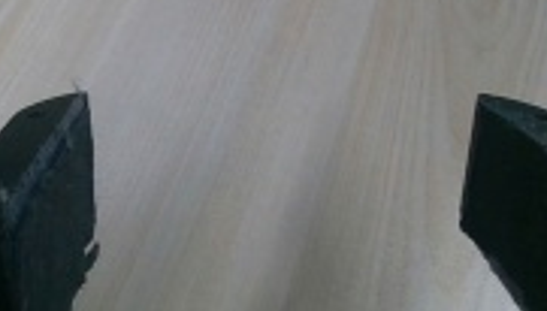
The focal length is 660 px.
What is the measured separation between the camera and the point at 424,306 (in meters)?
0.176

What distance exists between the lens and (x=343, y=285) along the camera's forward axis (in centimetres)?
17.8

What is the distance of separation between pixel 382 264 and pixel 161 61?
0.093m

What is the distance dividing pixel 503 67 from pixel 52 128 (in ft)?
0.537

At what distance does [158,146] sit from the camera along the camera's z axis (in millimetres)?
196

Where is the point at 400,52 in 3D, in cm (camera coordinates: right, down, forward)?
(4.1, -3.4, 21.5)

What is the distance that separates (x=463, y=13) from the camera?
0.223 metres

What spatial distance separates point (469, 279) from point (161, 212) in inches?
3.34

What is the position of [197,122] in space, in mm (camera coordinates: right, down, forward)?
(-24, -10, 201)

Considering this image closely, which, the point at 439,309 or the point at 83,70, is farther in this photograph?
the point at 83,70

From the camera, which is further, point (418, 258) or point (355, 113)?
point (355, 113)

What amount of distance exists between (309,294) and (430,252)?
0.115 feet

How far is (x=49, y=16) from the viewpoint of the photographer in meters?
0.219

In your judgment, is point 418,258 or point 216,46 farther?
point 216,46

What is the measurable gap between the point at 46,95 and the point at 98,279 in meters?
0.064

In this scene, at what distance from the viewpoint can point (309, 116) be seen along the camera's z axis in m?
0.203

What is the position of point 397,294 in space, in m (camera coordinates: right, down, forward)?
(0.032, 0.036, 0.177)

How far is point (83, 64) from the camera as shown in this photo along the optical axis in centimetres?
21.0

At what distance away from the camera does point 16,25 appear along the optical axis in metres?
0.217

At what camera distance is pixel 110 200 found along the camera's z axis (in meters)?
0.187
